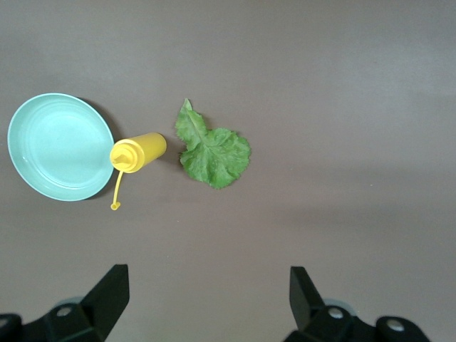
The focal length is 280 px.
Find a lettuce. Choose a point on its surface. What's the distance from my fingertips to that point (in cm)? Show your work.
Where the fingertips would meet: pixel (211, 272), depth ≈ 16.4 cm
Lettuce: pixel (212, 151), depth ≈ 50.7 cm
Ahead = object depth - fingertip depth = 50.7 - 16.4 = 34.3 cm
Right of the fingertips ≈ -2.0 cm
Down from the fingertips ≈ -9.8 cm
Straight-line distance = √(ahead² + right² + down²) = √(34.3² + (-2.0)² + (-9.8)²) = 35.7 cm
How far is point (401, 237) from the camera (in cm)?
54.0
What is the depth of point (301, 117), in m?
0.494
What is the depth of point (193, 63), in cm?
47.9
